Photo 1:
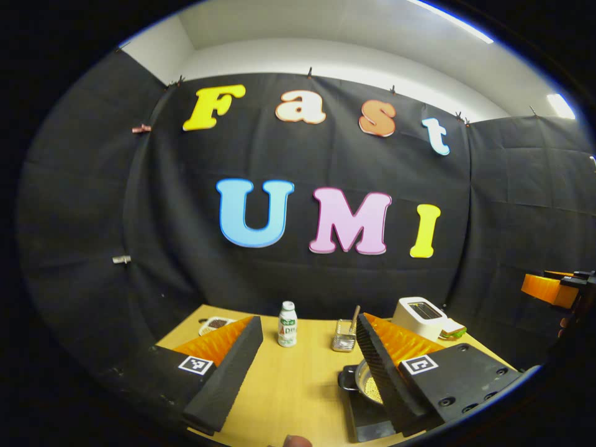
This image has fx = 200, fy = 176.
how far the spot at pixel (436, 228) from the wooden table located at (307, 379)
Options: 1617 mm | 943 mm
943 mm
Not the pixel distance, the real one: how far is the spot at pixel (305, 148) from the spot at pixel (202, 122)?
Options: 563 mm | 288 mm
563 mm
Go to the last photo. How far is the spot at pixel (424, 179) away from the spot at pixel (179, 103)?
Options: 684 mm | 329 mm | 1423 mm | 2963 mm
1423 mm
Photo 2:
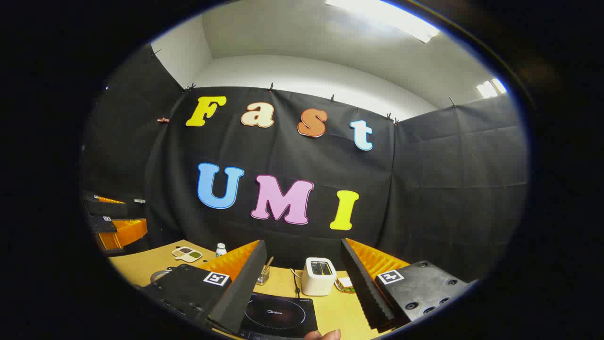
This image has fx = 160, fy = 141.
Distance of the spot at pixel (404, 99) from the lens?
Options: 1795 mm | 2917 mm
1795 mm
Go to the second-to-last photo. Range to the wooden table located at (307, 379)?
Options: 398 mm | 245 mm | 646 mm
398 mm
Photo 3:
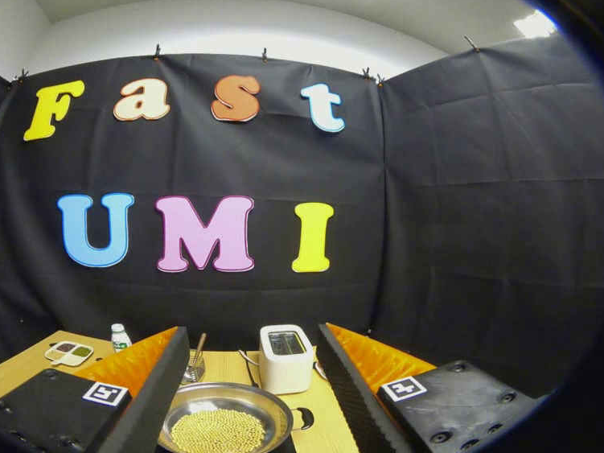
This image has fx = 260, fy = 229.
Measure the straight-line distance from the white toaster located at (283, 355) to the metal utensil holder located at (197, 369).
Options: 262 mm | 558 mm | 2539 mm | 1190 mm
262 mm
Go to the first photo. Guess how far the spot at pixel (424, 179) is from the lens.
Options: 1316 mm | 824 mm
824 mm
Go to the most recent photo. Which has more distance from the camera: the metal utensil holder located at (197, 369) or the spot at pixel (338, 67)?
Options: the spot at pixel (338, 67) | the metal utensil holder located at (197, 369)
the spot at pixel (338, 67)
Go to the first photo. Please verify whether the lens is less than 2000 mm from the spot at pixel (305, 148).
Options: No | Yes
Yes
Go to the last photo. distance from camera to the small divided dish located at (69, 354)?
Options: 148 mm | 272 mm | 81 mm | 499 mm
499 mm
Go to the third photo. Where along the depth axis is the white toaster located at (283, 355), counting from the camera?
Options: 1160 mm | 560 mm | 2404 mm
560 mm
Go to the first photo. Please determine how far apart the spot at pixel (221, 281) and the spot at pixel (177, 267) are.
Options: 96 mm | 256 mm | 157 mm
256 mm
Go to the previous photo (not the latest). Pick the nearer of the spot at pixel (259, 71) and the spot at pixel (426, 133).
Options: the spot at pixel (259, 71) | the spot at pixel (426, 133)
the spot at pixel (426, 133)
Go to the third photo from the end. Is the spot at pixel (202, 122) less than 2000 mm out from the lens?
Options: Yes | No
Yes
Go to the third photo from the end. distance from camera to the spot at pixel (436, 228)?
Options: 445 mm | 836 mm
836 mm
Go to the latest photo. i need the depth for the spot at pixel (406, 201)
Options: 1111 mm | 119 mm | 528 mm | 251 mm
1111 mm
